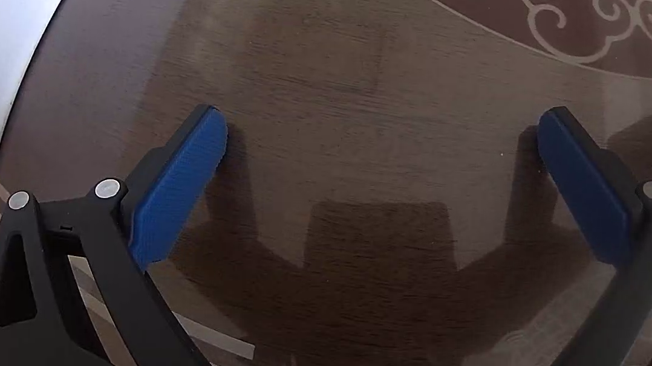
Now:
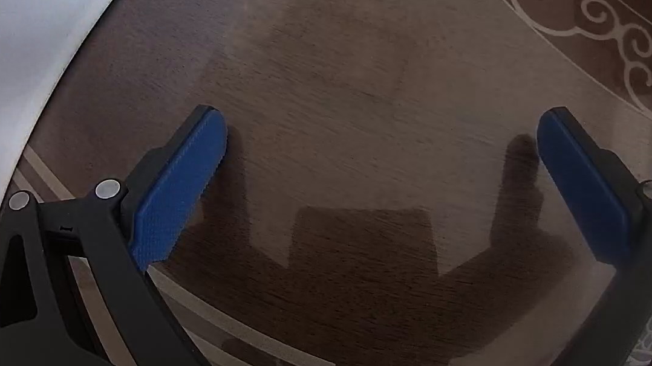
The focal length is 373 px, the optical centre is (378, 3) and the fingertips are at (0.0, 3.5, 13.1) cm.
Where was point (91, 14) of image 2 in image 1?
[27, 51]
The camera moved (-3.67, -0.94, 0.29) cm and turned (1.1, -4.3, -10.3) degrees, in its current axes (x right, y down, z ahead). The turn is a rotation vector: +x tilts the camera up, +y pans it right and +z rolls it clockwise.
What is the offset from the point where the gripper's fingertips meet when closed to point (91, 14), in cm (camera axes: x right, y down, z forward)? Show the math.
Match in image 1: (27, 51)
Lens distortion: too large to triangulate
Depth ≈ 12.9 cm
Right of the camera ≈ -12.7 cm
Down from the camera ≈ 0.5 cm
Offset = (right, down, depth) − fingertips = (-12.7, 0.5, 12.9) − (0.0, 3.5, 13.1) = (-12.7, -3.0, -0.2) cm
Between the fingers? no
